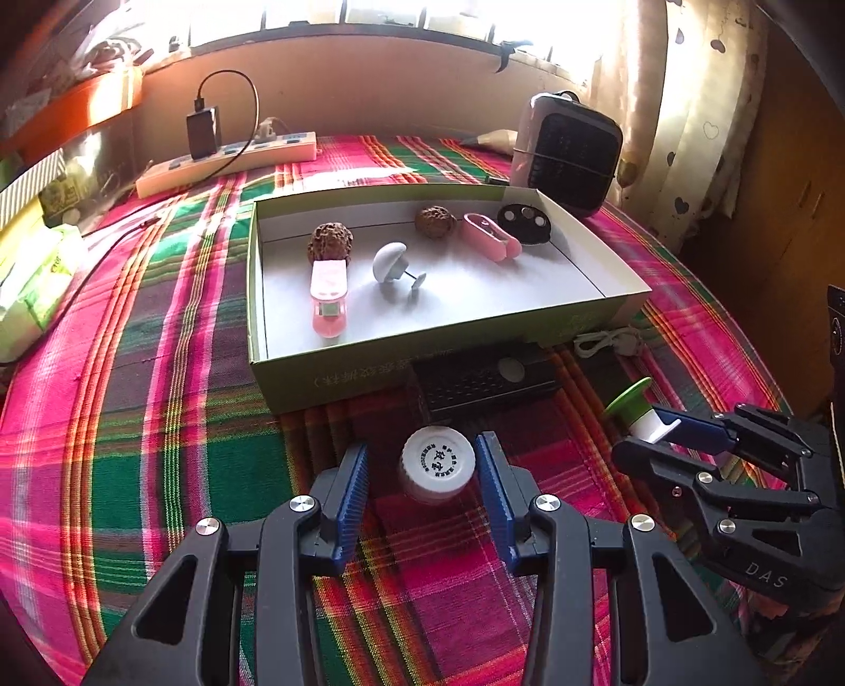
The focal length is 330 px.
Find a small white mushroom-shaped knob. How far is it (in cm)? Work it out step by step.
Pixel: (388, 263)
Endpoints: (379, 282), (408, 262)
Size in the image = sqrt((408 - 379)^2 + (282 - 262)^2) = 35 px
True size ≈ 2.0 cm
Distance from the camera = focal length * true size / size in the image = 330 * 2.0 / 35 = 18.9 cm
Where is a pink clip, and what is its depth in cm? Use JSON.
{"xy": [479, 229], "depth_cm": 21.9}
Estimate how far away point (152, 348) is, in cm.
13.9
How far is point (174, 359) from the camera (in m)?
0.14
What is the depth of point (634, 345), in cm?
18.2
